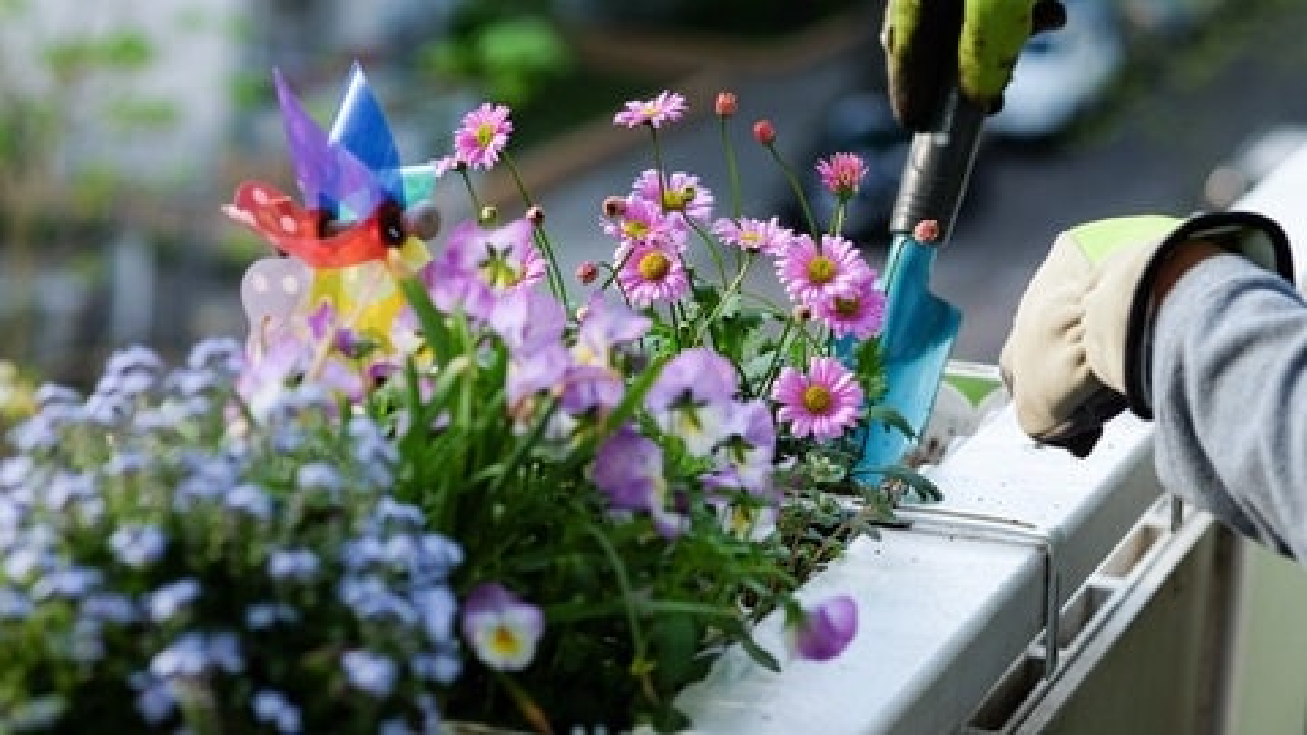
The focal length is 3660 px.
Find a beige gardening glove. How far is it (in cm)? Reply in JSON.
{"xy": [1106, 319], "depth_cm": 169.3}
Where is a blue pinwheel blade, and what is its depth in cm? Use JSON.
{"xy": [325, 164], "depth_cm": 174.7}
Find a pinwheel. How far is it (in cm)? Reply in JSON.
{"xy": [336, 219], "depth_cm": 174.8}
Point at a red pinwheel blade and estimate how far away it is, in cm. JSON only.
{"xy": [303, 230], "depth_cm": 174.1}
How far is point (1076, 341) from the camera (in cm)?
174.5
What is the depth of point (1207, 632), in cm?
235.1
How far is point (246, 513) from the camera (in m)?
1.485
